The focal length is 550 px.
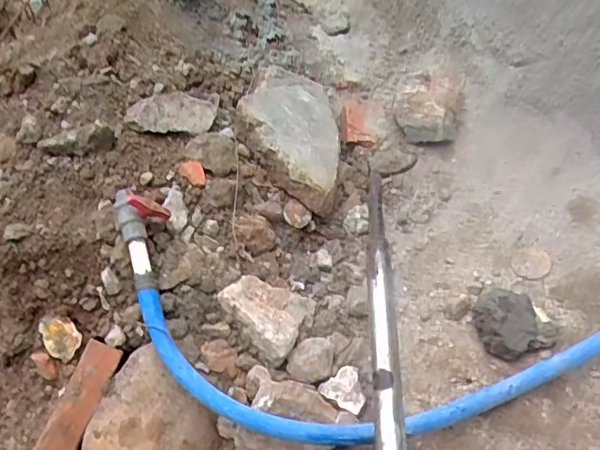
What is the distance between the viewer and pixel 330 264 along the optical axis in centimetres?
83.1

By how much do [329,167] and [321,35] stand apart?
1.527 ft

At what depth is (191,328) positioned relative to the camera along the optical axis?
0.725 meters

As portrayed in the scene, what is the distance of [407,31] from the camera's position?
1148 millimetres

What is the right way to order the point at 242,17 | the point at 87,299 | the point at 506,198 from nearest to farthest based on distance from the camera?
the point at 87,299, the point at 506,198, the point at 242,17

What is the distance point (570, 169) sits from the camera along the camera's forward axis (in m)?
0.854

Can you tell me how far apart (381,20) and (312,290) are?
0.688m

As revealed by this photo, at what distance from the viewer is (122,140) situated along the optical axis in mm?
810

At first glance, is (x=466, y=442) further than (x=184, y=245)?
No

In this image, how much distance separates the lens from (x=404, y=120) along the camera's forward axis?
3.105ft

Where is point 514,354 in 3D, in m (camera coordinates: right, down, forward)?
(0.270, 0.163, 0.687)

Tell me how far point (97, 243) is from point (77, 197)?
0.266 feet

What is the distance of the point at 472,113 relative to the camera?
95.8 cm

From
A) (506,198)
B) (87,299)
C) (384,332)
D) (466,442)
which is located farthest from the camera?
(506,198)

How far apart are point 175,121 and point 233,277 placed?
270mm

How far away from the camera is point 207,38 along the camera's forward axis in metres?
1.106

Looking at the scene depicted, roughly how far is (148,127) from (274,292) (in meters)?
0.319

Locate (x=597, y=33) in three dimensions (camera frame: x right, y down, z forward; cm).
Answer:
(48.8, -31.5, 89.7)

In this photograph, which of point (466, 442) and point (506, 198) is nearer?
point (466, 442)

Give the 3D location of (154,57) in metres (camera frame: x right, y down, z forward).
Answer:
(-0.256, -0.295, 0.960)

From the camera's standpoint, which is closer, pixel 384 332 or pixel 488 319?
pixel 384 332

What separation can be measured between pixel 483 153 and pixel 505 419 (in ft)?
1.485

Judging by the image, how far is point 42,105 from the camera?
820mm
